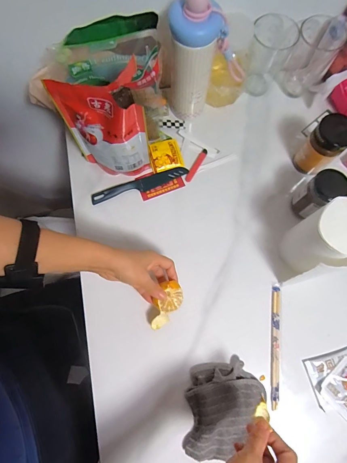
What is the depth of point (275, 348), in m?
0.49
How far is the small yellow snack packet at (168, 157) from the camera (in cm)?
58.8
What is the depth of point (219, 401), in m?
0.44
